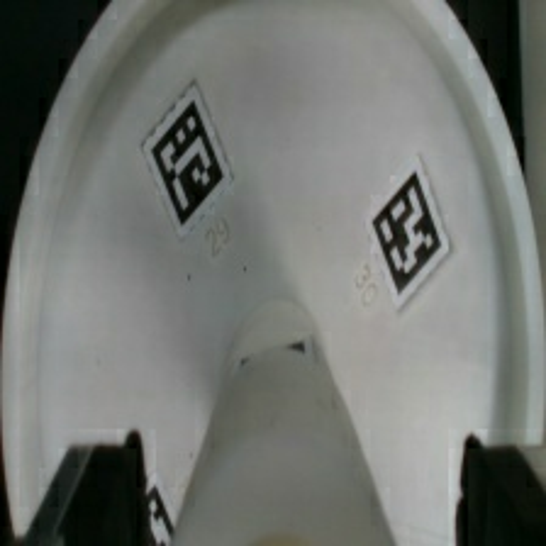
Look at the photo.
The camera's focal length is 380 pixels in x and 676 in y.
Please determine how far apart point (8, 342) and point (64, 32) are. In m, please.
Estimated: 0.068 m.
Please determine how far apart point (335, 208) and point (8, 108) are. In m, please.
Estimated: 0.129 m.
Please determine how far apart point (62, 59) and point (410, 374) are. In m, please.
Estimated: 0.154 m.
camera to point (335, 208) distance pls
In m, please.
0.153 m, roughly.
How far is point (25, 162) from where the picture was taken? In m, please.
Approximately 0.151 m.
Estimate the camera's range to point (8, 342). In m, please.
About 0.138 m.
